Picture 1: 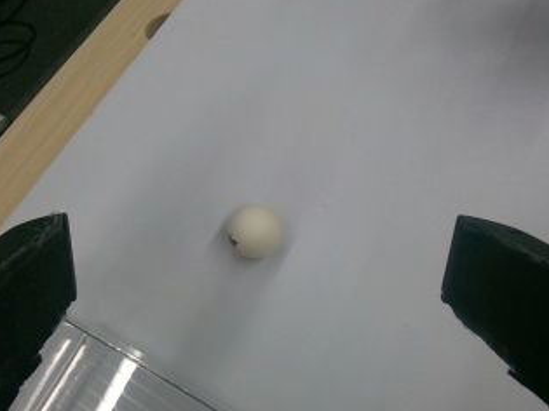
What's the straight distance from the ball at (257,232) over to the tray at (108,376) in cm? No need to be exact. 15
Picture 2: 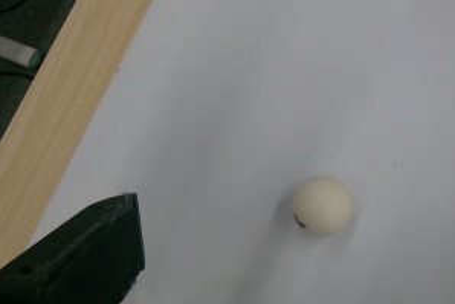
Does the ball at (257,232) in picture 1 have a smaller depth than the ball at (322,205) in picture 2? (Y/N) N
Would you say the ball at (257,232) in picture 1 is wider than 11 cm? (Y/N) N
